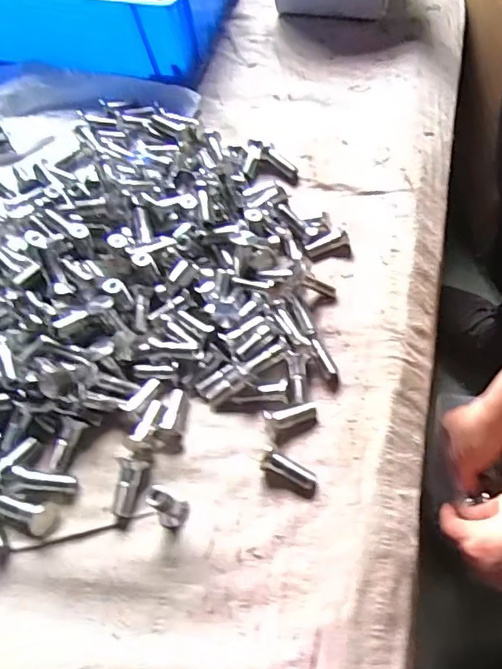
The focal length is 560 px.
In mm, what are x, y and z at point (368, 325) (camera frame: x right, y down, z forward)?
(89, -5, 404)

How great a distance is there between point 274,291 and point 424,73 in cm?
30.6

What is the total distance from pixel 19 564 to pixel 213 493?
12.1 centimetres

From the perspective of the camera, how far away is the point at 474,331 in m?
0.65

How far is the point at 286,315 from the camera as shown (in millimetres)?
409

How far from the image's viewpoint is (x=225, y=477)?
0.37 meters

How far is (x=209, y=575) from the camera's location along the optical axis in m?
0.34

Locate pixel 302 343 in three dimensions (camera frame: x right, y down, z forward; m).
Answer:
(0.040, 0.008, 0.400)

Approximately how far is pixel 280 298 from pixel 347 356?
6.6 cm

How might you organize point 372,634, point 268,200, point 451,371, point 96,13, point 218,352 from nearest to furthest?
point 372,634
point 218,352
point 268,200
point 96,13
point 451,371

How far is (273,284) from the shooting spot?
1.404ft

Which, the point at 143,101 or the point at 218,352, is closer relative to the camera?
the point at 218,352

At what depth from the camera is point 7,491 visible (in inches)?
15.21

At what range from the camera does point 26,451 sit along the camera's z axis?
0.40m

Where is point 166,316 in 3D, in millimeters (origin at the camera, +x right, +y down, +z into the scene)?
(-55, -11, 428)

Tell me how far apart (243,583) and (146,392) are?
0.15 meters

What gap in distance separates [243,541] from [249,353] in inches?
5.08

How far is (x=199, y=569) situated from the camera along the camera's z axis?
0.34m

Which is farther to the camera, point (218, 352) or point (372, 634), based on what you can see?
point (218, 352)

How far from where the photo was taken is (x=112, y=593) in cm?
34.8

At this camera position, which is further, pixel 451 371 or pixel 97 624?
pixel 451 371

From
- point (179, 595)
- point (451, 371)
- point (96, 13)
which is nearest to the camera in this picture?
point (179, 595)

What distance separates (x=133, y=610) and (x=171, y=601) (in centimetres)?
2.2
